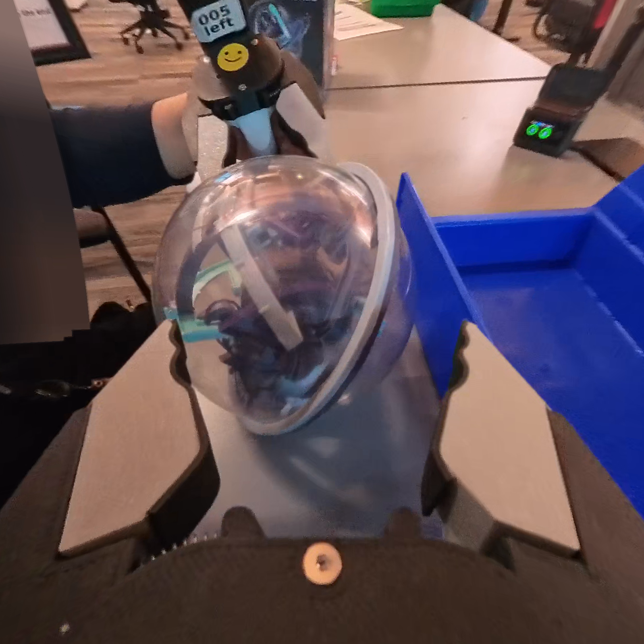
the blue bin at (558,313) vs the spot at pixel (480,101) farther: The spot at pixel (480,101)
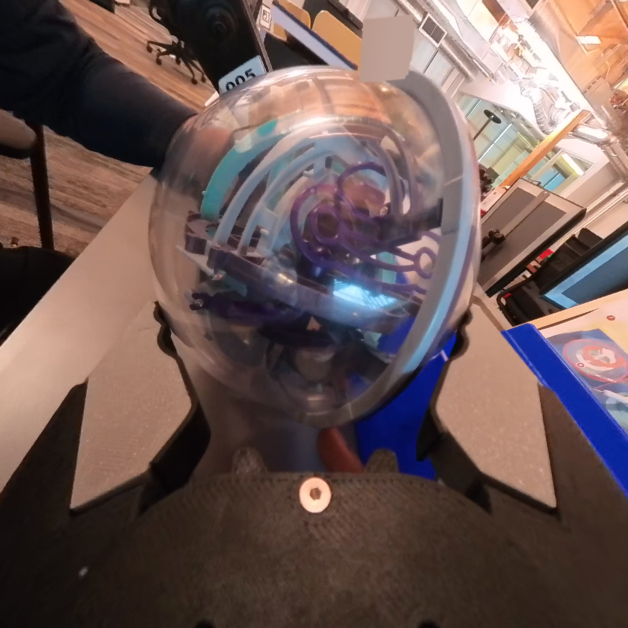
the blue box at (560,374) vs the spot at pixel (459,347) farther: The blue box at (560,374)
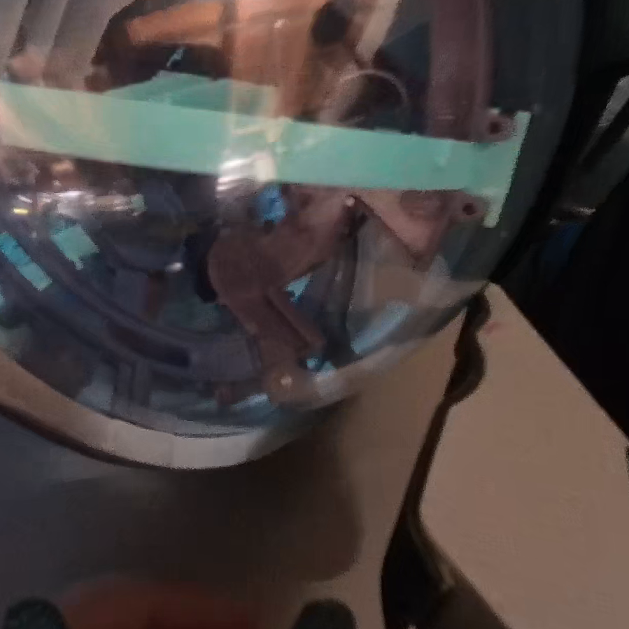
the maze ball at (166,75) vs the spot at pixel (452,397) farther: The spot at pixel (452,397)
